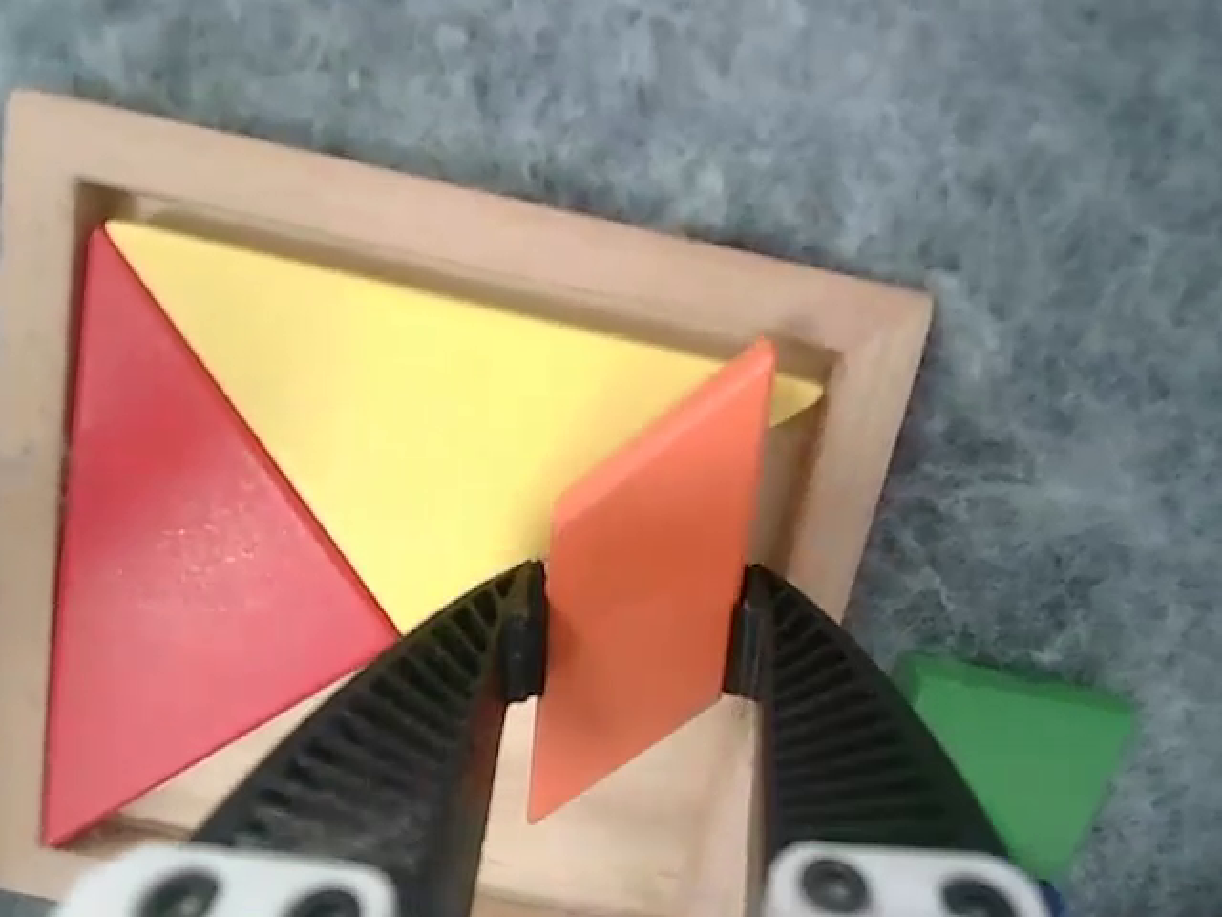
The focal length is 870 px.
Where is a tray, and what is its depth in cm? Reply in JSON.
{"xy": [869, 432], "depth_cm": 12.0}
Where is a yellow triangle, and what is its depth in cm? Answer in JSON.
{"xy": [421, 404], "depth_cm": 12.3}
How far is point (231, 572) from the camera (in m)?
0.131
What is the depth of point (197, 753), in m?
0.139
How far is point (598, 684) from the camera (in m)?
0.122
